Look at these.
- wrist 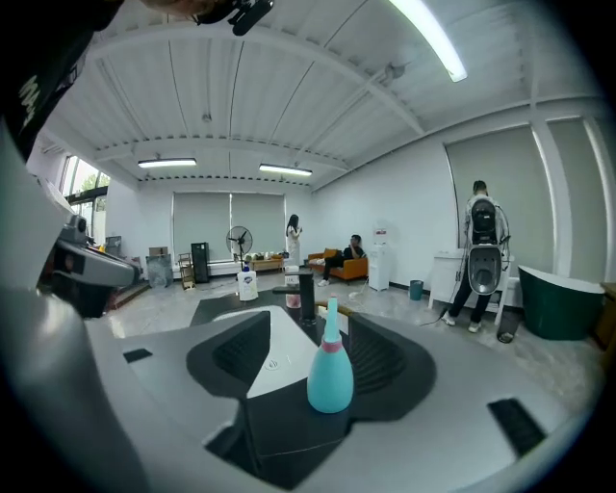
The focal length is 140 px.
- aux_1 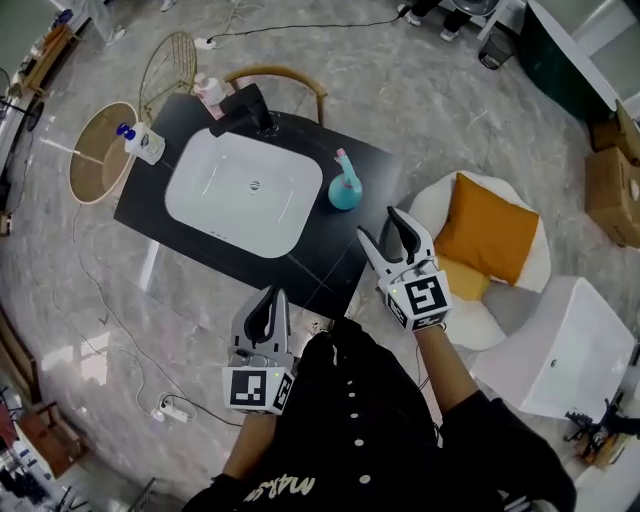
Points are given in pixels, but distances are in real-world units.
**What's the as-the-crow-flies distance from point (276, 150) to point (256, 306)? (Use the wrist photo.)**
9.0 ft

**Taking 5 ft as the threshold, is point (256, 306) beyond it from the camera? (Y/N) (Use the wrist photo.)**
N

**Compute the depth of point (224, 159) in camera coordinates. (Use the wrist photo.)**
8.7 ft

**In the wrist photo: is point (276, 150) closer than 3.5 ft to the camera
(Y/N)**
N

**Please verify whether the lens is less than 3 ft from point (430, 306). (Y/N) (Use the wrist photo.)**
N

